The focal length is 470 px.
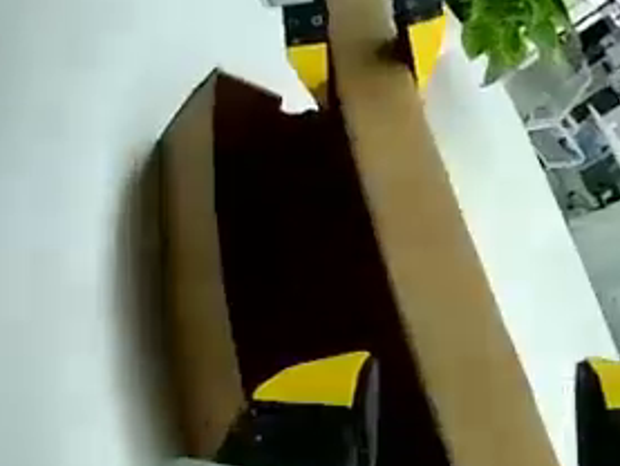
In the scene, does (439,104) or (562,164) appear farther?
(562,164)

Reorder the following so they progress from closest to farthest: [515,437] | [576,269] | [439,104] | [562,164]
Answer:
[515,437] < [439,104] < [576,269] < [562,164]

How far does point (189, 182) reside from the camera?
0.31 m

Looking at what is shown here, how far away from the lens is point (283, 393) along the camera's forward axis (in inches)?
3.80

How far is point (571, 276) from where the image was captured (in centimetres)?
85.9

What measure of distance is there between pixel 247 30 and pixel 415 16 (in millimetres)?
340

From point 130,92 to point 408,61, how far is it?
24.3 centimetres

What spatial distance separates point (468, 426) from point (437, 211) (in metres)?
0.09

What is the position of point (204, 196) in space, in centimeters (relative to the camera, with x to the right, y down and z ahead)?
(-6.4, -2.0, 28.2)

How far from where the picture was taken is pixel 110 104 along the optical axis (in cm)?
34.7

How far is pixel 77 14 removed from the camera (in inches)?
13.63

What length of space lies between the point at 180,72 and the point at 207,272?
0.23m

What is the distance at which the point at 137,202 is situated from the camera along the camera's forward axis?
1.097 feet

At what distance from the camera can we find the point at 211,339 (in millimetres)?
252

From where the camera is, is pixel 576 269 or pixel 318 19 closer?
pixel 318 19

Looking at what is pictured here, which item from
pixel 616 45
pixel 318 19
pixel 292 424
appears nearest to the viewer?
pixel 292 424

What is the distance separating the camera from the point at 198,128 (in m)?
0.31

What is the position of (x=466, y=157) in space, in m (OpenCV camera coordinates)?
(0.265, -0.126, 0.762)

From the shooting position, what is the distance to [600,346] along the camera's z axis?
31.56 inches

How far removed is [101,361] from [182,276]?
79mm

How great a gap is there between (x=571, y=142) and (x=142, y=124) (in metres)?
2.84

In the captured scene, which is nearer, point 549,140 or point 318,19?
point 318,19

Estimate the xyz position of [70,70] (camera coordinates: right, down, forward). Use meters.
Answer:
(-0.200, -0.113, 0.328)
